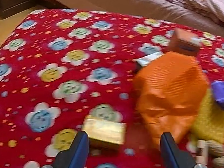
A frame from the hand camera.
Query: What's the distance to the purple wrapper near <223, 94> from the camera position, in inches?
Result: That's 8.6 in.
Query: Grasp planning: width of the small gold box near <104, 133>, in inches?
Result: Just about 1.1 in.
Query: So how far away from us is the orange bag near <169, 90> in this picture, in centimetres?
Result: I'd estimate 19.4 cm.
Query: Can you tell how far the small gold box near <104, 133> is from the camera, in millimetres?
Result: Looks like 174 mm.
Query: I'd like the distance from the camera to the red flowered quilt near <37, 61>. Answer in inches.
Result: That's 9.6 in.
